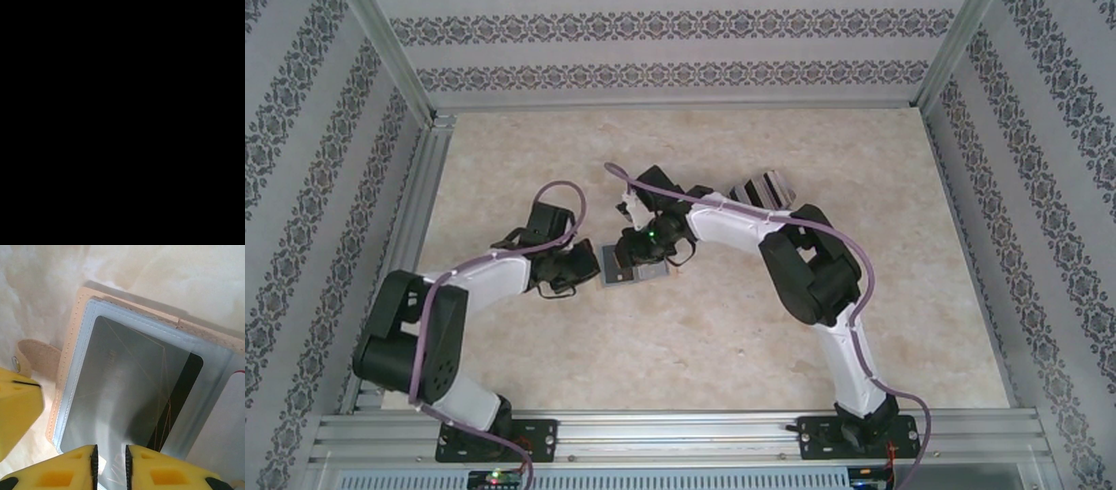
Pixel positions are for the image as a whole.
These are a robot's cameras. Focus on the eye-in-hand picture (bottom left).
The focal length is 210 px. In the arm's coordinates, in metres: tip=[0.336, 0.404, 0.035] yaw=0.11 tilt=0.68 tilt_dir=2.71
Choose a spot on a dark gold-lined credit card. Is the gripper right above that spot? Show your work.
Dark gold-lined credit card: at (181, 379)
Where the gripper would land: (127, 444)
Error right in the image ~ 0.025 m
Error up in the image ~ 0.034 m
Image right, in the arm's axes = (cos(yaw), sin(yaw)) = (cos(0.11), sin(0.11)) = (0.994, 0.110)
Image up, in the arm's axes = (-sin(yaw), cos(yaw)) = (-0.110, 0.994)
Move = error right * image right + error up * image up = 0.025 * (0.994, 0.110) + 0.034 * (-0.110, 0.994) = (0.021, 0.037) m
New position = tip + move = (0.336, 0.404) + (0.021, 0.037) = (0.357, 0.441) m
Distance to move = sqrt(0.021**2 + 0.037**2) = 0.043 m
Lined up (within 0.02 m)? 0.043 >= 0.02, so no
